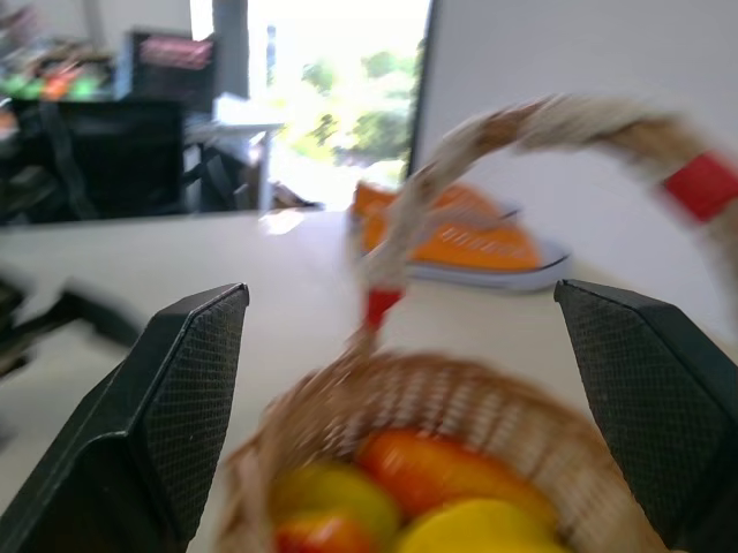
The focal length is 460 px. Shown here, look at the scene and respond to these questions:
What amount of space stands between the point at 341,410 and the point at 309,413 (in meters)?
0.026

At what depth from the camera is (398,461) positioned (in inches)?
10.27

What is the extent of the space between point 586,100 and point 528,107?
0.058 ft

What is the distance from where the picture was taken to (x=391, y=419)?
277 millimetres

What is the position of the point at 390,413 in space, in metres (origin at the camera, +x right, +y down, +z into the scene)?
(0.017, 0.083, 0.275)

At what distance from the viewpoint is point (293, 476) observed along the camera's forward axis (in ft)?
0.743

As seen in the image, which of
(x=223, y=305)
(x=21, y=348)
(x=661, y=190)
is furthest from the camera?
(x=21, y=348)

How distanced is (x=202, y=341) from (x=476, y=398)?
0.743ft

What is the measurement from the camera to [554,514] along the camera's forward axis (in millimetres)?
248

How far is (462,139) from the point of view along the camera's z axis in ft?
0.537

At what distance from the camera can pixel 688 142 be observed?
113 millimetres

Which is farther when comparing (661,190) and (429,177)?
(429,177)

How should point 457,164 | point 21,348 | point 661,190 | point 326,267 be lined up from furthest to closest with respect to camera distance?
point 326,267 > point 21,348 > point 457,164 > point 661,190

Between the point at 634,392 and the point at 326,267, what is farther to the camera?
the point at 326,267

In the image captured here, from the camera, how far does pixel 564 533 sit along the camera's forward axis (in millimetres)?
245

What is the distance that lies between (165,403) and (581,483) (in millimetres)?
245

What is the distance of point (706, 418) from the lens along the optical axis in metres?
0.059

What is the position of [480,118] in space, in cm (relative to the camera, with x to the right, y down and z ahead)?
(4.1, -5.5, 15.9)

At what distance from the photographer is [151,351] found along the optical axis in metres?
0.066

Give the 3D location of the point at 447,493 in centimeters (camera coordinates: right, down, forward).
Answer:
(4.6, 11.9, 24.7)

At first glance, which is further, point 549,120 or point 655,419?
point 549,120
